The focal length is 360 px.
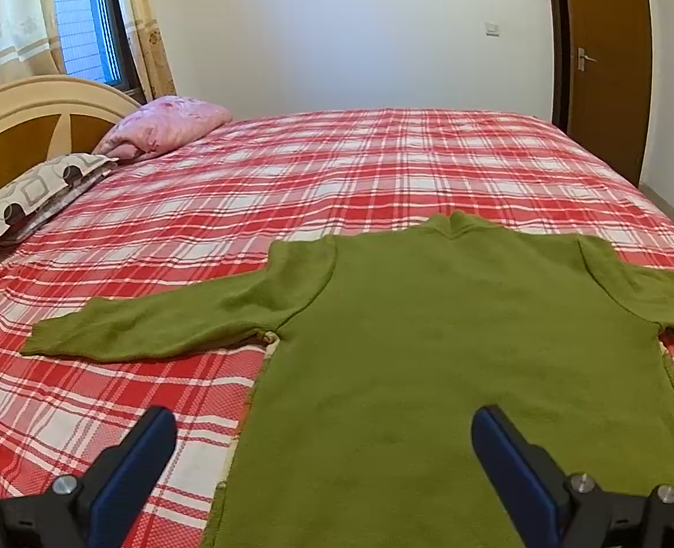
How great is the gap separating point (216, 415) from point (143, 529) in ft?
0.36

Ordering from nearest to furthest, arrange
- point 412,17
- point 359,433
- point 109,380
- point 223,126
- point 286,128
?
1. point 359,433
2. point 109,380
3. point 286,128
4. point 223,126
5. point 412,17

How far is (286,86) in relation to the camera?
2086 millimetres

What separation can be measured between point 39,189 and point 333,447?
1113 millimetres

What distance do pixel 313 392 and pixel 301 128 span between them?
41.27 inches

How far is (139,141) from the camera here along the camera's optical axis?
1143mm

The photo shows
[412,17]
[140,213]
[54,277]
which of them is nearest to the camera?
[54,277]

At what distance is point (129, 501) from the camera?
0.209 feet

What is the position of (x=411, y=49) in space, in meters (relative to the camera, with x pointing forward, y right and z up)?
(1.885, 0.478, 1.426)

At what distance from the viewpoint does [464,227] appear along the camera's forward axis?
0.44 meters

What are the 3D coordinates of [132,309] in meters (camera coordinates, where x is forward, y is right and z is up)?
(0.383, -0.251, -0.039)

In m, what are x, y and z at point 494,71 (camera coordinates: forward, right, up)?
(1.880, 1.028, 1.339)

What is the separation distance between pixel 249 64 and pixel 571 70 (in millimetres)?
2103

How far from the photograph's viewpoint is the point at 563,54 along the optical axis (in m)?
1.64

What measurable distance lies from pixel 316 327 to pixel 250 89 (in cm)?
226.5

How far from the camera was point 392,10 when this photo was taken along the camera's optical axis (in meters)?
1.75

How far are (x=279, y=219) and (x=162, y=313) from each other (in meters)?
0.25

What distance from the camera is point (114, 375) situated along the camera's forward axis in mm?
298

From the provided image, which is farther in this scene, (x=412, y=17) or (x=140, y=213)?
(x=412, y=17)

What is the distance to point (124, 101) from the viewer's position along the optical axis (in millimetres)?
1430

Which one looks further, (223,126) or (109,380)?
(223,126)

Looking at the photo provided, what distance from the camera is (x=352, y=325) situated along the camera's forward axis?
1.055ft

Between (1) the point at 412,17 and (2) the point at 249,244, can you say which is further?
(1) the point at 412,17
